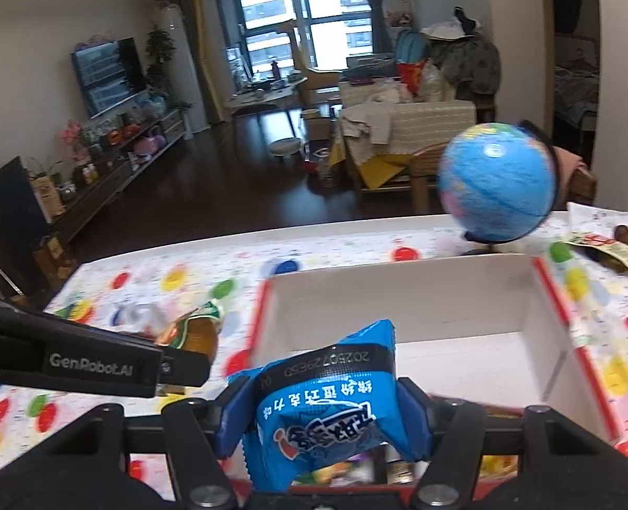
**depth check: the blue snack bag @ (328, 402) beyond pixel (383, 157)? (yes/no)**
No.

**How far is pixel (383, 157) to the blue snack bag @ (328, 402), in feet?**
6.7

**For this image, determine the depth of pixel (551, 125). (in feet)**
6.0

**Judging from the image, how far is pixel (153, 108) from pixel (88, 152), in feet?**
3.8

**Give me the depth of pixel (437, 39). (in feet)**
6.0

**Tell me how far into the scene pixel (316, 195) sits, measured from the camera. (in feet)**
8.1

